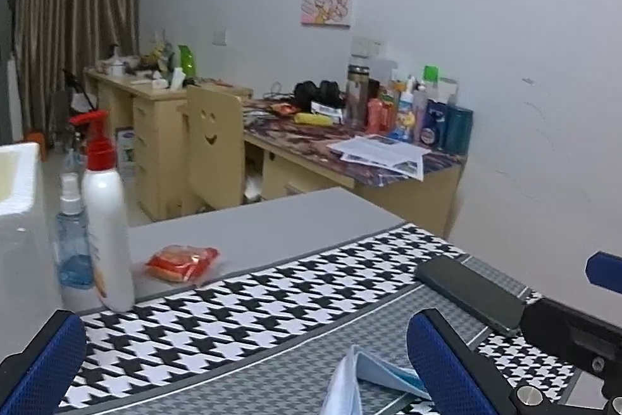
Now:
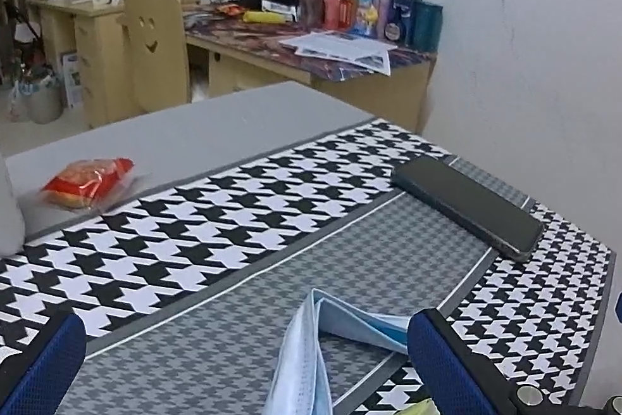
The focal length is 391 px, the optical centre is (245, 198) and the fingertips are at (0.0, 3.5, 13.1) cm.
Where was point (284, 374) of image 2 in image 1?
[332, 397]
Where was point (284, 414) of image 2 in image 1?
out of view
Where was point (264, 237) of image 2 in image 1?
[317, 314]
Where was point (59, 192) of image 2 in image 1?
[161, 269]
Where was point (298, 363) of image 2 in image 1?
[342, 389]
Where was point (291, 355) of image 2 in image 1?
[337, 384]
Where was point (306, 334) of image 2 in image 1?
[347, 373]
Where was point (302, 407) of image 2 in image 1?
out of view
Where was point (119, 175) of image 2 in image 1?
[210, 260]
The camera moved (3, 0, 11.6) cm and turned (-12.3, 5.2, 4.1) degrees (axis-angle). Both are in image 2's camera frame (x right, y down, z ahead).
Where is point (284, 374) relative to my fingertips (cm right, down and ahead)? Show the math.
In image 1: (332, 397)
Lens distortion: too large to triangulate
Depth ~ 17.9 cm
Right of the camera ~ 1.9 cm
Down from the camera ~ 8.7 cm
From the fingertips = (right, down, depth) - fingertips = (1.9, 8.7, 17.9) - (0.0, 3.5, 13.1) = (1.9, 5.2, 4.8) cm
Between the fingers? no
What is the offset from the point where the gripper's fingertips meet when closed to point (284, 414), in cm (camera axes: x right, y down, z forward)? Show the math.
In image 1: out of view, so can't triangulate
Depth ~ 16.2 cm
Right of the camera ~ 1.8 cm
Down from the camera ~ 10.1 cm
From the fingertips = (right, down, depth) - fingertips = (1.8, 10.1, 16.2) - (0.0, 3.5, 13.1) = (1.8, 6.6, 3.1) cm
Between the fingers? no
